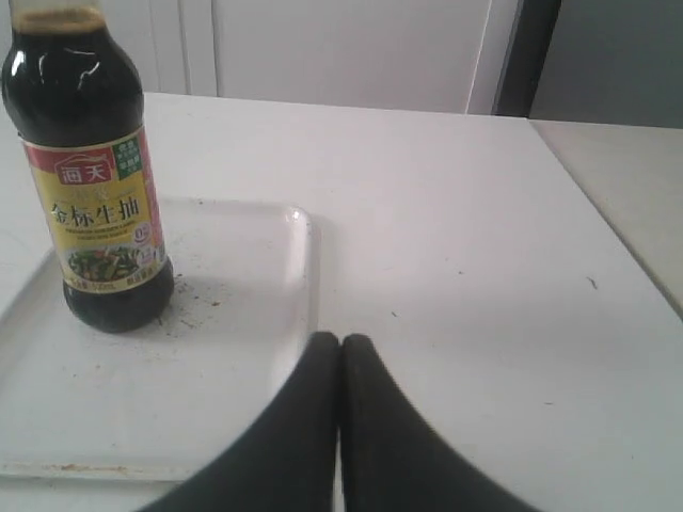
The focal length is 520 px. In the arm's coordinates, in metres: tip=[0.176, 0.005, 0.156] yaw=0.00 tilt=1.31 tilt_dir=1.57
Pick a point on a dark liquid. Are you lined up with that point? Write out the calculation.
Dark liquid: at (72, 90)
Where the gripper would land if it went straight down: below the image
Offset right in the image ≈ -0.130 m
Offset up in the image ≈ 0.175 m
Image right, in the arm's axes = (cos(yaw), sin(yaw)) = (cos(0.00), sin(0.00)) = (1.000, 0.000)
Image up, in the arm's axes = (-sin(yaw), cos(yaw)) = (0.000, 1.000)
Move = offset right × image right + offset up × image up = -0.130 × (1.000, 0.000) + 0.175 × (0.000, 1.000) = (-0.130, 0.175) m
New position = tip + move = (0.176, 0.005) + (-0.130, 0.175) = (0.046, 0.180) m
Distance to move = √((-0.130)² + 0.175²) = 0.218 m
Lined up (within 0.02 m)? 0.218 ≥ 0.02, so no
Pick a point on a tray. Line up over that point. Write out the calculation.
Tray: at (143, 404)
Where the gripper would land if it went straight down: below the image
Offset right in the image ≈ -0.105 m
Offset up in the image ≈ 0.108 m
Image right, in the arm's axes = (cos(yaw), sin(yaw)) = (cos(0.00), sin(0.00)) = (1.000, 0.000)
Image up, in the arm's axes = (-sin(yaw), cos(yaw)) = (0.000, 1.000)
Move = offset right × image right + offset up × image up = -0.105 × (1.000, 0.000) + 0.108 × (0.000, 1.000) = (-0.105, 0.108) m
New position = tip + move = (0.176, 0.005) + (-0.105, 0.108) = (0.071, 0.113) m
Distance to move = √((-0.105)² + 0.108²) = 0.151 m
Lined up before moving (within 0.02 m)? 0.151 ≥ 0.02, so no
